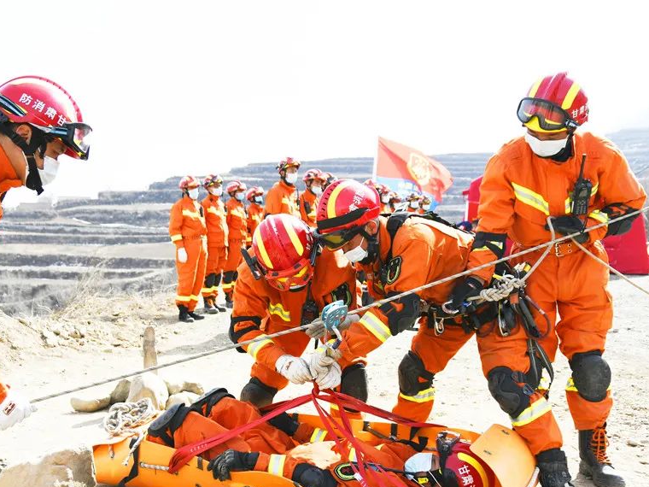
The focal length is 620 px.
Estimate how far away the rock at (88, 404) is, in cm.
595.3
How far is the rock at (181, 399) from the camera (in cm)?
556.2
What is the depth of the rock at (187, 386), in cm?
618.8
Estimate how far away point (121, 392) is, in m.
6.121
